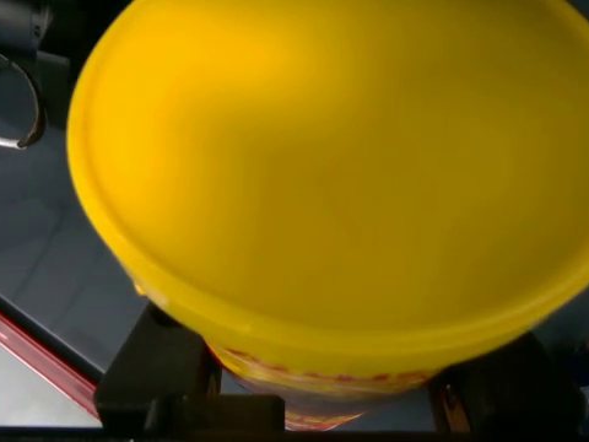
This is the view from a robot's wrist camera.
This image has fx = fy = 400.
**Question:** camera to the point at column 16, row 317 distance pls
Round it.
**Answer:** 0.31 m.

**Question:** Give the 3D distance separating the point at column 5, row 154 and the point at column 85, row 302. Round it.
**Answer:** That's roughly 0.20 m.

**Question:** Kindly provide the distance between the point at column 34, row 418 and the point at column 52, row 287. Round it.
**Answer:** I'd say 1.04 m.

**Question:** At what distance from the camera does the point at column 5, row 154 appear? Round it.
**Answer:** About 0.39 m from the camera.

